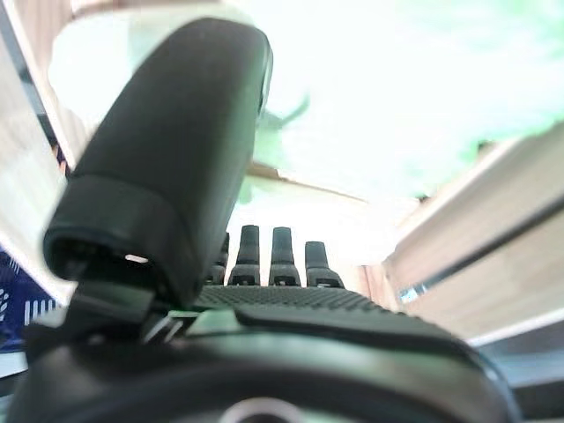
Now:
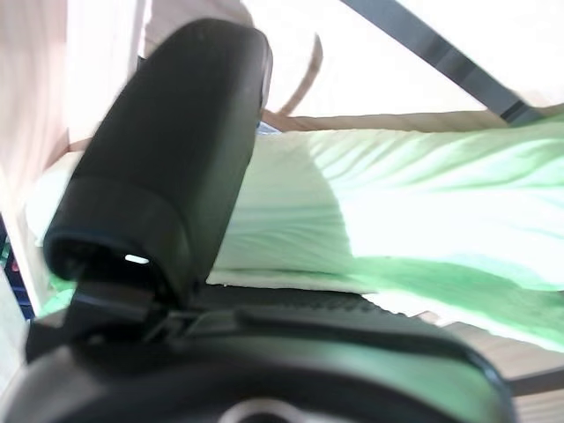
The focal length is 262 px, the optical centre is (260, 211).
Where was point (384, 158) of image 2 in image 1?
out of view
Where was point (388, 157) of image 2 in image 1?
out of view
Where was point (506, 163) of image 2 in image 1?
out of view
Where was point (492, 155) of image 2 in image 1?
out of view
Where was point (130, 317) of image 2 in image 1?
on the gripper
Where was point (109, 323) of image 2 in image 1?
on the gripper
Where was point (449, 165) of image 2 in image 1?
out of view
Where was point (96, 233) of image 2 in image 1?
on the gripper
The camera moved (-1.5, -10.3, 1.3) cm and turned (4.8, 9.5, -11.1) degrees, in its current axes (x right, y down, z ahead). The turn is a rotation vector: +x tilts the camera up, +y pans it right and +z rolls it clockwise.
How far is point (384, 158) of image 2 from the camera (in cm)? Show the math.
Match in image 1: out of view, so can't triangulate
Depth by eye ≈ 12.8 cm
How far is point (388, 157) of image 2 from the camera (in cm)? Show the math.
Match in image 1: out of view, so can't triangulate
Depth by eye ≈ 12.8 cm
